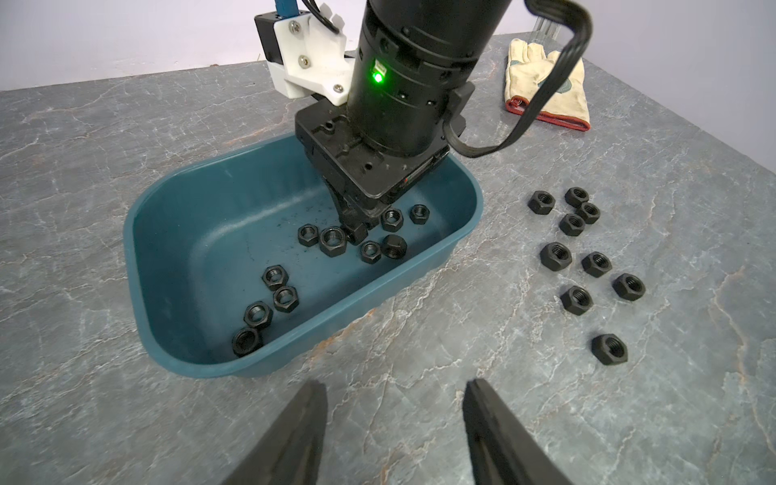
[request] If the robot kept only the right half of the image, would the nuts at pixel (597, 265) still be visible?
[reply] yes
[request] Suppose the robot wants the nuts at pixel (597, 265) to leave its view as fast as possible. Should it rotate the camera right or left?
[reply] left
